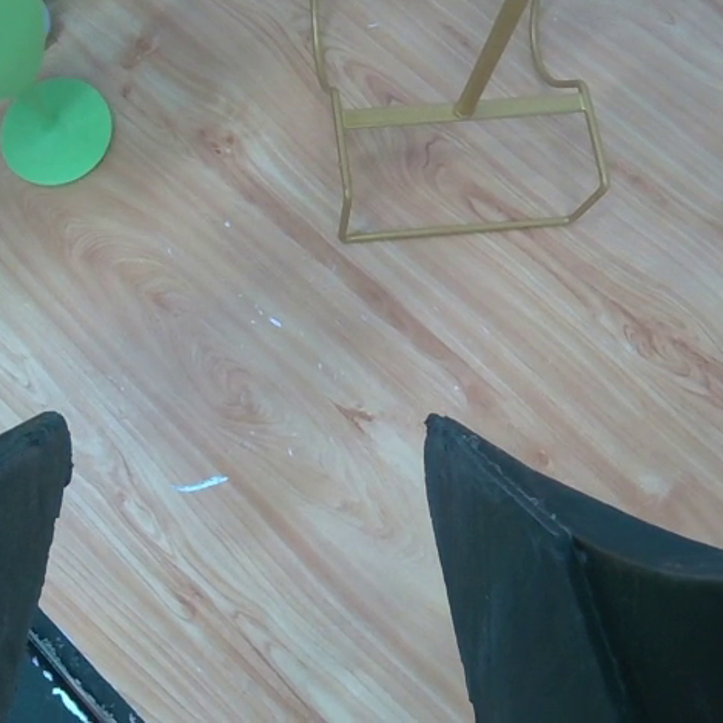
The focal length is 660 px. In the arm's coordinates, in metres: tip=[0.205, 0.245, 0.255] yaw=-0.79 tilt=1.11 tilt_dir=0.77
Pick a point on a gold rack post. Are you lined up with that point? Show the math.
Gold rack post: at (474, 107)
Going straight down, the gripper lands at: (255, 476)
Gap right in the image ~ 0.124 m
Gap up in the image ~ 0.202 m
Image right, in the arm's axes = (cos(yaw), sin(yaw)) = (cos(-0.79), sin(-0.79)) = (0.704, -0.710)
Image up, in the arm's axes = (-sin(yaw), cos(yaw)) = (0.710, 0.704)
Move = gap right * image right + gap up * image up = 0.124 * (0.704, -0.710) + 0.202 * (0.710, 0.704) = (0.231, 0.054) m
New position = tip + move = (0.205, 0.245) + (0.231, 0.054) = (0.436, 0.299) m
Length of the move = sqrt(0.231**2 + 0.054**2) = 0.237 m
Lined up (within 0.02 m)? 0.237 >= 0.02, so no
